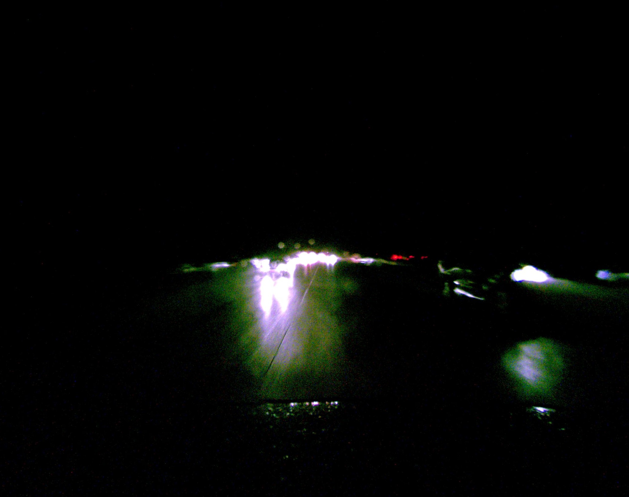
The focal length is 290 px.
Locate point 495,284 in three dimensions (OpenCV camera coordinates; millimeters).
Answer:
(5377, 1068, 8337)

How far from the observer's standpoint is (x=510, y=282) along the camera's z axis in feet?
26.8

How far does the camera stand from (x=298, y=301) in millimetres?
10802

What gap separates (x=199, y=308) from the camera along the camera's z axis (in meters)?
10.3

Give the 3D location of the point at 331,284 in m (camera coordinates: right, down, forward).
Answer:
(0.96, 2.08, 16.70)

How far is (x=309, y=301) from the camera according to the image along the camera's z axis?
10.6 m

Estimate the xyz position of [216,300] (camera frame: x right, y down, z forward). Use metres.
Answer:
(-4.12, 2.14, 12.27)

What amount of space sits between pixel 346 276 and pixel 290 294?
420 inches

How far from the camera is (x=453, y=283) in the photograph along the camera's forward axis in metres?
9.04

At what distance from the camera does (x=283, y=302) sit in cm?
1084

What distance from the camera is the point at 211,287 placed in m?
16.9

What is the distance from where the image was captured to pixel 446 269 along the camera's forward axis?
9.59m

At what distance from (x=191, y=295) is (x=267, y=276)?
37.9 feet

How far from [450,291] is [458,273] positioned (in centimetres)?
63

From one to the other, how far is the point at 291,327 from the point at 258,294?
12703 millimetres

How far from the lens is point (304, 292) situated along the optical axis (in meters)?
13.4

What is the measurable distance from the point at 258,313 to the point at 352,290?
5700mm
